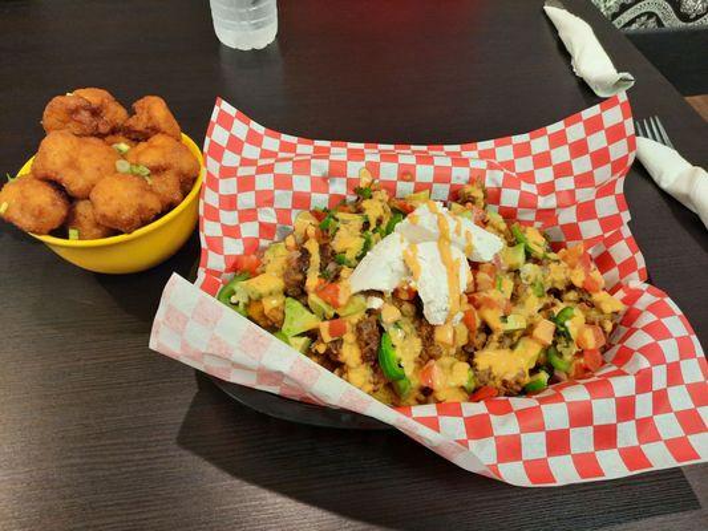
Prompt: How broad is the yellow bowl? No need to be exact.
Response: roughly 10 cm

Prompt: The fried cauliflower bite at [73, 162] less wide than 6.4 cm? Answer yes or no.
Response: yes

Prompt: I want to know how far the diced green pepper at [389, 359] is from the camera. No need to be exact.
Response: roughly 44 cm

